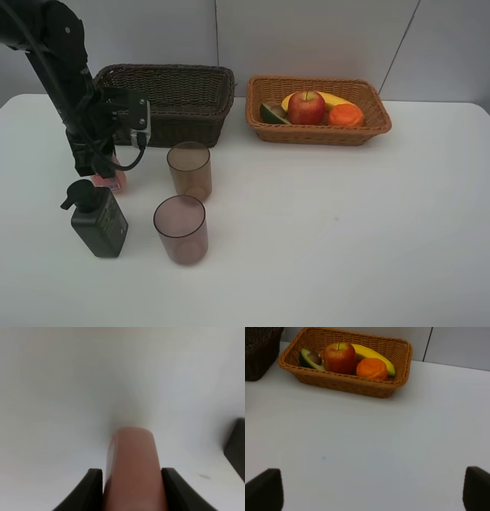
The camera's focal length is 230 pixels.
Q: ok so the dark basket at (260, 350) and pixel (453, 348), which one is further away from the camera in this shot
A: Pixel (453, 348)
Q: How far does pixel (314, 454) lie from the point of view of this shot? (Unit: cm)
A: 44.1 cm
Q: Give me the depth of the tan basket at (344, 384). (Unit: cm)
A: 53.1 cm
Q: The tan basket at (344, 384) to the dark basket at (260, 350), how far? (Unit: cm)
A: 20.3 cm
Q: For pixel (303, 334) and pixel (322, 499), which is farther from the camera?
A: Pixel (303, 334)
